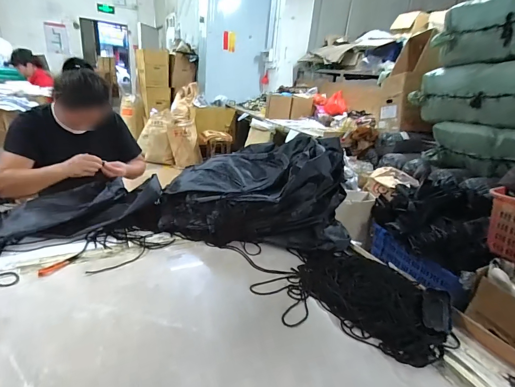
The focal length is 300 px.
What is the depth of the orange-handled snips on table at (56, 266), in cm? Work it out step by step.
Edges: (37, 274), (78, 258)
Actual size: about 11.2 cm
Size in pixels = sqrt((78 - 37)^2 + (274 - 258)^2) = 44 px
Depth = focal length * actual size / size in pixels = 300 * 11.2 / 44 = 76.4 cm
